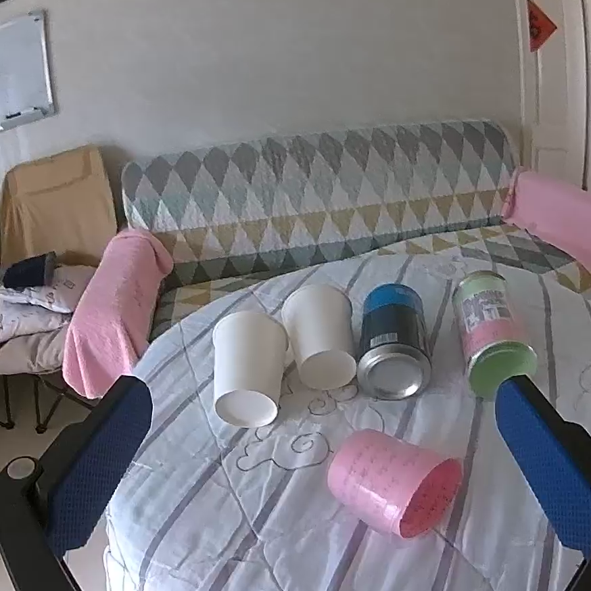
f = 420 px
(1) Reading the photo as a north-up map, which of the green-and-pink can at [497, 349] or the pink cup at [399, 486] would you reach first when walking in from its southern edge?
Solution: The pink cup
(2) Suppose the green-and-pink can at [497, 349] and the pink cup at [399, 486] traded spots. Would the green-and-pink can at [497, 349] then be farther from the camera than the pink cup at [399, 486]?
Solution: No
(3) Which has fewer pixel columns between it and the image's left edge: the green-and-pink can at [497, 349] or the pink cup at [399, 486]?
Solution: The pink cup
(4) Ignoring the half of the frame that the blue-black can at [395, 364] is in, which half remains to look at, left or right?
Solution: Left
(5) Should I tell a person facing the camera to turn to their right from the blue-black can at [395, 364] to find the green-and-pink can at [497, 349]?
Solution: No
